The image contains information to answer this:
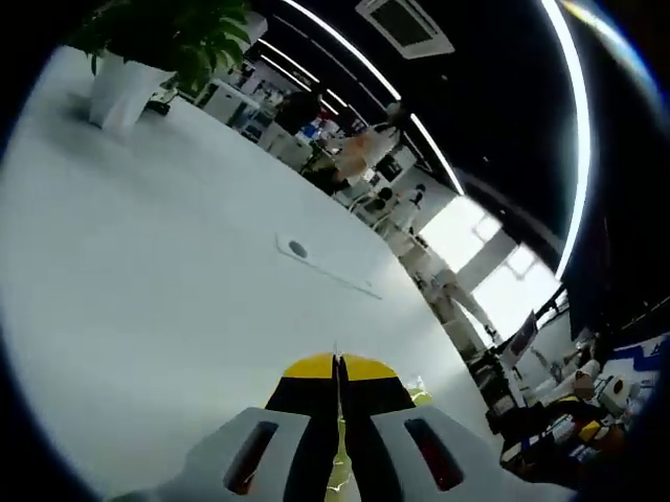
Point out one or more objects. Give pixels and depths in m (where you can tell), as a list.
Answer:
- white pot (123,93)
- broad white tabletop (157,272): 0.156 m

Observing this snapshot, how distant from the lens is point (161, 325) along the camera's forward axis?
0.420 feet

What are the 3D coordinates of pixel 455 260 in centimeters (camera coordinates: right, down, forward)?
(276.3, 22.2, 473.3)

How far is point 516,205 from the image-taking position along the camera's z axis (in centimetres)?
334.1

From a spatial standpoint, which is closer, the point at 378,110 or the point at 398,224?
the point at 398,224

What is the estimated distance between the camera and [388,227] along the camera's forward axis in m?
3.499

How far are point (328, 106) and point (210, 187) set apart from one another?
6131mm

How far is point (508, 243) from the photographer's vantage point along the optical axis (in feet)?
13.201

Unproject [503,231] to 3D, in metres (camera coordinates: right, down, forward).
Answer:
(3.876, -0.471, 4.184)

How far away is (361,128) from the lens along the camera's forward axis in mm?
3069

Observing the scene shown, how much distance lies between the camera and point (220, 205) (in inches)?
12.37

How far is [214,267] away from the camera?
22.2 cm

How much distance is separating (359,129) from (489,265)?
12.956 feet

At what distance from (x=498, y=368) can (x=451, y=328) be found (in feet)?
5.049

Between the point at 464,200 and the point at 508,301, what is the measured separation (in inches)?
113.14

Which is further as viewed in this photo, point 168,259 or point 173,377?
point 168,259

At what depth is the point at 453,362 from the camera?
576 millimetres

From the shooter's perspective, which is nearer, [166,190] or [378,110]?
[166,190]
